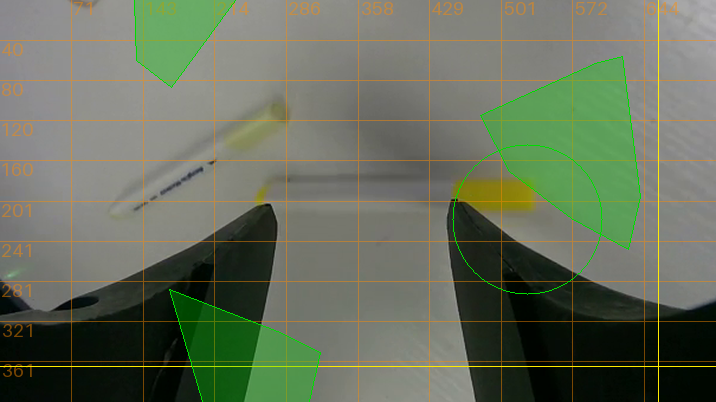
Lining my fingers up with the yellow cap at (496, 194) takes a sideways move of 5.1 cm to the right.
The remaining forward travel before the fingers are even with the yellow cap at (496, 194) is 2.1 cm.
